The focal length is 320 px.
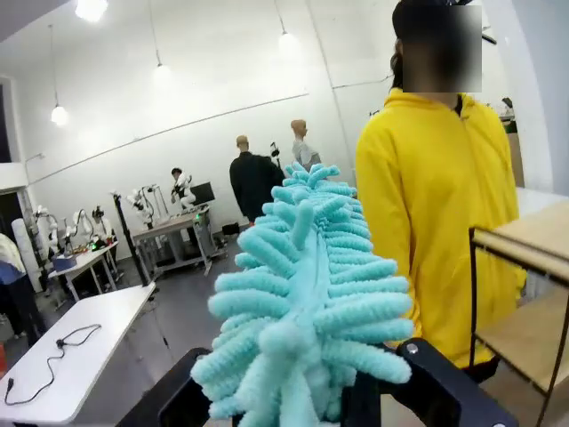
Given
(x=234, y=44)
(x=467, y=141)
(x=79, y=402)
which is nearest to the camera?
(x=467, y=141)

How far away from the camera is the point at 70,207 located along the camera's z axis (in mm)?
5601

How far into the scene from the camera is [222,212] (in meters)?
6.262

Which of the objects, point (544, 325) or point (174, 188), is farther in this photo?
point (174, 188)

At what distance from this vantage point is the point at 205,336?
3061mm

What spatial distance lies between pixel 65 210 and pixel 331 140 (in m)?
5.678

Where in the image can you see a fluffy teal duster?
(307,294)

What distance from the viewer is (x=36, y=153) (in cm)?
510.4

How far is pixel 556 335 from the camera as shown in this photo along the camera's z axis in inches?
14.68

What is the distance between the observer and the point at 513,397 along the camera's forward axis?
0.453 m

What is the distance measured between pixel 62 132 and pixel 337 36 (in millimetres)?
5739

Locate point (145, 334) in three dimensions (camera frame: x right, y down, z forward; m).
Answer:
(-1.707, 1.215, 3.367)

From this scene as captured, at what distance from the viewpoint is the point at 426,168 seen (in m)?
0.612

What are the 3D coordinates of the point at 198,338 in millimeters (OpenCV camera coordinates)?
(-940, 1101, 3052)

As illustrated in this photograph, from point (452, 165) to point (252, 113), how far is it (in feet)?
18.014

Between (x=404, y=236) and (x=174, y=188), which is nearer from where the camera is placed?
(x=404, y=236)

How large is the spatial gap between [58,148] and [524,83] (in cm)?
726.3

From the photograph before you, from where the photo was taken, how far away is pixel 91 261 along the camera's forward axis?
11.561 ft
